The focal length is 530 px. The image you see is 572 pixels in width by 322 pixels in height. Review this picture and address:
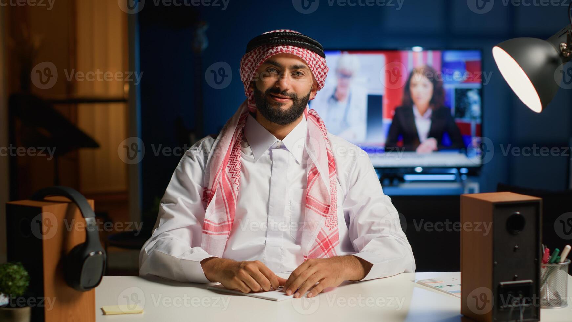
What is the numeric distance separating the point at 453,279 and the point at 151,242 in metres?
0.95

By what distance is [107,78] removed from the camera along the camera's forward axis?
5340mm

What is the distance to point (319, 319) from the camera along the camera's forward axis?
3.98 feet

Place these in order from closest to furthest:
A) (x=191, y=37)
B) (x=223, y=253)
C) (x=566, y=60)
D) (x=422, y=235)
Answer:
(x=566, y=60), (x=223, y=253), (x=422, y=235), (x=191, y=37)

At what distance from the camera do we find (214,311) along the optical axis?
128 centimetres

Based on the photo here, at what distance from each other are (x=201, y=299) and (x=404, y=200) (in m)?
2.02

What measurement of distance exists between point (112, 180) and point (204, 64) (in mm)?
1605

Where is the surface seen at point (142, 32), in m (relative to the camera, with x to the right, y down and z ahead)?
(-1.35, -1.21, 4.96)

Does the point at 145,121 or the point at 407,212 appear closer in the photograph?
the point at 407,212

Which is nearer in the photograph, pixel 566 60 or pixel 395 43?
pixel 566 60

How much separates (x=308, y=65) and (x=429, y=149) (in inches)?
117

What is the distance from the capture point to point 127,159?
17.2 ft

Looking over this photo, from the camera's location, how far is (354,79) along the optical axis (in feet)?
15.5

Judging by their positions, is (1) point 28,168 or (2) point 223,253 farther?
(1) point 28,168

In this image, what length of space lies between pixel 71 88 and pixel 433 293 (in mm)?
4790

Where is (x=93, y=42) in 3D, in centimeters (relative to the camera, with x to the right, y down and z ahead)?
(-195, -120, 532)

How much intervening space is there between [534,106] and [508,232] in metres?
0.36

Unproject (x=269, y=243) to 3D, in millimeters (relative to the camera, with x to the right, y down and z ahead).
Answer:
(-58, 295, 1893)

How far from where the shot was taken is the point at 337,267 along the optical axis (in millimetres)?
1507

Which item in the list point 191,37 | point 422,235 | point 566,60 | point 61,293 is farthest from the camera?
point 191,37

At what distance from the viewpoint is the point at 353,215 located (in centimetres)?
198

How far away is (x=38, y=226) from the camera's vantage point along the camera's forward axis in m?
1.07

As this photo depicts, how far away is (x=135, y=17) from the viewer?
494 centimetres
